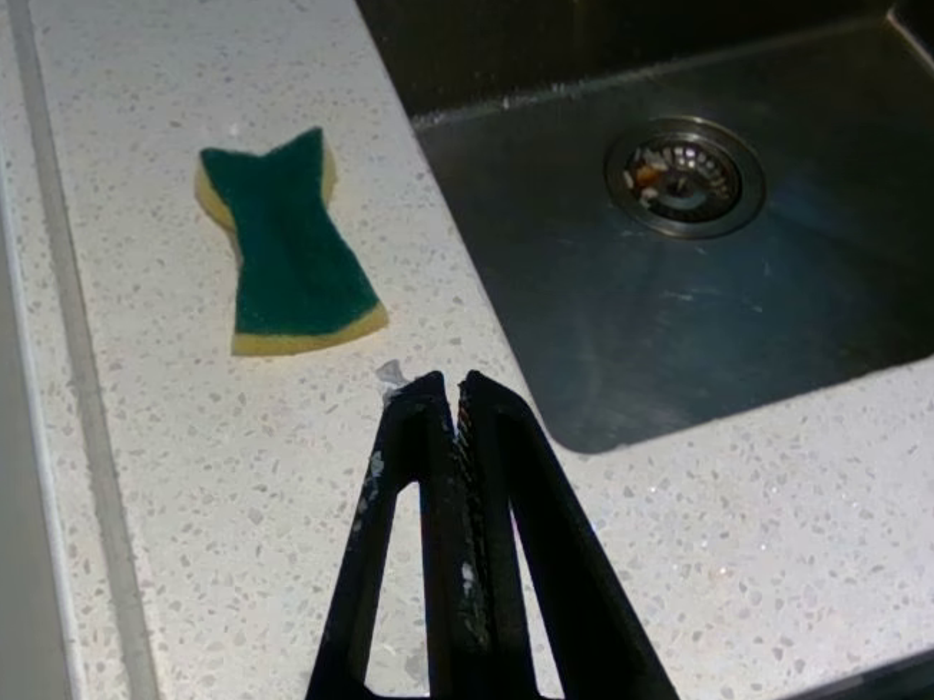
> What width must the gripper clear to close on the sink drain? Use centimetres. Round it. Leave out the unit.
12
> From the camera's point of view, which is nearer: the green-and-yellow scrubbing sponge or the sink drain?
green-and-yellow scrubbing sponge
